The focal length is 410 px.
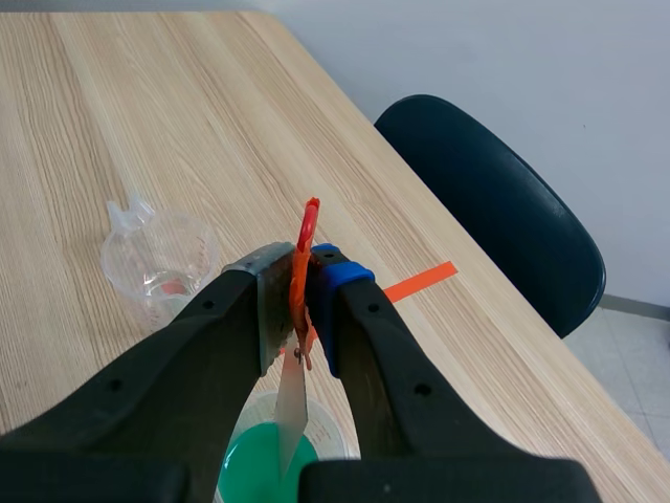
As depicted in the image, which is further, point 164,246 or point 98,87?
point 98,87

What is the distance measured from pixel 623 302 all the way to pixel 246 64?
1.559m

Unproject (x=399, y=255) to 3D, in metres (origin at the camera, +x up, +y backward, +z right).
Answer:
(-0.007, -0.533, 0.075)

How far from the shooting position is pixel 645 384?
139.4 centimetres

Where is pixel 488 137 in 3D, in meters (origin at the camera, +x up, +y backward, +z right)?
(0.170, -0.620, 0.224)

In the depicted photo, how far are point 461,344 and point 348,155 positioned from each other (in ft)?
1.052

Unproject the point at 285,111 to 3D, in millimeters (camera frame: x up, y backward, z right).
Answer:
(220, -651, -89)

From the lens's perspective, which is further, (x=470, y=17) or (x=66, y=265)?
(x=470, y=17)

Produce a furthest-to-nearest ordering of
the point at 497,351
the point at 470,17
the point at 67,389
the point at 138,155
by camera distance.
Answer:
1. the point at 470,17
2. the point at 138,155
3. the point at 497,351
4. the point at 67,389

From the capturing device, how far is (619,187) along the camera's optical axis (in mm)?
1112

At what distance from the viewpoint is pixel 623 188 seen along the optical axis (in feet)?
3.655

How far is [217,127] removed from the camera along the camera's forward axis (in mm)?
591

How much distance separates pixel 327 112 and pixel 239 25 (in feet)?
0.908

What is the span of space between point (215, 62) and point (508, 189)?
0.515m

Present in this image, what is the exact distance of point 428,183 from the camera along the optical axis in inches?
25.68

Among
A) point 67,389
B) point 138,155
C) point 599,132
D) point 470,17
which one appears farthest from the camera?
point 599,132

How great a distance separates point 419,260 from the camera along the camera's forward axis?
1.759 ft

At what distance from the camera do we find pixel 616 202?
115.7cm

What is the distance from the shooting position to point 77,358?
365mm

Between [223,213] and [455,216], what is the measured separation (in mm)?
345

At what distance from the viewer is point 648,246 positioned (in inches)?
50.84

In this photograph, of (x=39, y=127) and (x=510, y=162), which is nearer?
(x=39, y=127)

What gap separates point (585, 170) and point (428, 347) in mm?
885
